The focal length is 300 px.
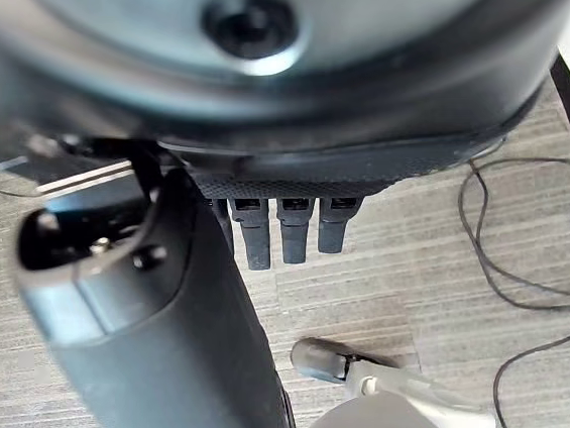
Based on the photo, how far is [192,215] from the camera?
0.06 meters

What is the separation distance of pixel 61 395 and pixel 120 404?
850 millimetres

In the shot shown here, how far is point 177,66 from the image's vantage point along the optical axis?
0.161 ft

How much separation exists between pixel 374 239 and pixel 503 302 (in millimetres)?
245

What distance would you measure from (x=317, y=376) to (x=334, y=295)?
0.15 metres

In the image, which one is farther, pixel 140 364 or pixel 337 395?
pixel 337 395

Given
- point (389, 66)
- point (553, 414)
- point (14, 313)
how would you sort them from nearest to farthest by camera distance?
point (389, 66)
point (553, 414)
point (14, 313)

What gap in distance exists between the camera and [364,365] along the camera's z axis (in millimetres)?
509

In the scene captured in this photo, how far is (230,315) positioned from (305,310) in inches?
22.43

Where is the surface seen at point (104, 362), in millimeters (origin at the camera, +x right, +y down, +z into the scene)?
(-37, 30, 60)

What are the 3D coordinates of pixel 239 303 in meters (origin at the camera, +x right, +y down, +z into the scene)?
(-0.012, 0.023, 0.078)

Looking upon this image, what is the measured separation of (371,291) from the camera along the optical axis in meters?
0.60

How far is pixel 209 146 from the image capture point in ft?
0.18

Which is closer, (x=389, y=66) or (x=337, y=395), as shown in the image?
(x=389, y=66)

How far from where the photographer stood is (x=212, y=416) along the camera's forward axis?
0.242ft

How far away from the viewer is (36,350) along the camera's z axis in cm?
70.5

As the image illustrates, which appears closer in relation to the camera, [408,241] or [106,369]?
[106,369]

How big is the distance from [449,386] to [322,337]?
0.755 feet

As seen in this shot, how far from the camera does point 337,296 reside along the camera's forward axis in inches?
23.95

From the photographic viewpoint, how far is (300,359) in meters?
0.58

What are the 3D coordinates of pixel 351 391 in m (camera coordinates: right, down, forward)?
(0.109, 0.292, 0.505)

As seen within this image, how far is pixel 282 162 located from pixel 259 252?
0.11 metres

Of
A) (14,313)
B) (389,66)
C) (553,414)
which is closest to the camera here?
(389,66)
